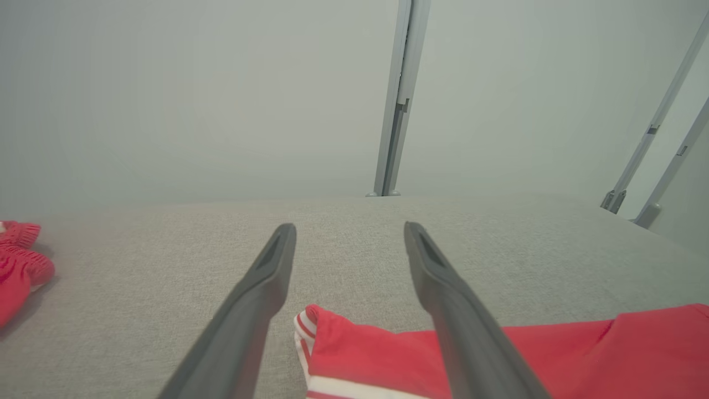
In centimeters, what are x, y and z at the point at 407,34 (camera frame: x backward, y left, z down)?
(-65.5, -13.2, -38.3)

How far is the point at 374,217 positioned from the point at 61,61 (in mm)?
660

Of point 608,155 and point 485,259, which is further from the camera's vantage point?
point 608,155

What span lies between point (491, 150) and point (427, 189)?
0.228 m

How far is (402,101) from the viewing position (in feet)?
2.374

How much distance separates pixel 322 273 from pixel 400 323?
92mm

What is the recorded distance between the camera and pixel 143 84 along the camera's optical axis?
0.550 m

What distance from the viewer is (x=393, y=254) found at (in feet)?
1.067

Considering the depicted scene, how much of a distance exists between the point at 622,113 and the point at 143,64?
4.508 ft

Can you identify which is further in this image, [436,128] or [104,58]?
[436,128]

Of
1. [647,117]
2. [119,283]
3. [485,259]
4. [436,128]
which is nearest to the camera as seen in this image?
[119,283]

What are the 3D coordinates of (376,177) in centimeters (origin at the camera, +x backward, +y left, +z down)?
(-80.1, -6.8, -4.5)

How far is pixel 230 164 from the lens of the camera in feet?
2.207

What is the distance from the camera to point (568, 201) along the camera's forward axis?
1.883 ft

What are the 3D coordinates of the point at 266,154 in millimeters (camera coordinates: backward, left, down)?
(-684, 214, -97)

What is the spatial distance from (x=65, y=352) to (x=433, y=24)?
31.95 inches

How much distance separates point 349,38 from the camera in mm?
616

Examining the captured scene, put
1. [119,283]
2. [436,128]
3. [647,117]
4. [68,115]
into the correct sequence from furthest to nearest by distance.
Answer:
[647,117] > [436,128] > [68,115] > [119,283]

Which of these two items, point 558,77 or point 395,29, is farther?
point 558,77

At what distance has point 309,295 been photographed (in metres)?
0.258

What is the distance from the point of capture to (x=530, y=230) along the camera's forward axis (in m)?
0.411

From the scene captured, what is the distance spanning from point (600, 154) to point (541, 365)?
1.069 metres

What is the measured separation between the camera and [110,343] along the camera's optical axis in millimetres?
202
